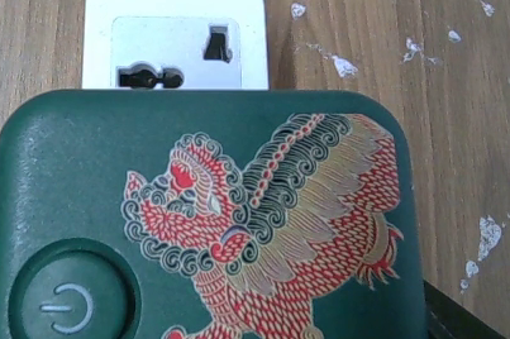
### sideways + vertical offset from gripper axis to the white power strip at pixel (161,30)
Tell me briefly.
That's 0.4 inches to the left and 1.3 inches up.

### The white power strip at pixel (161,30) — how far ahead of the fingertips along the approach axis? Tell me briefly.
2.2 inches along the approach axis.

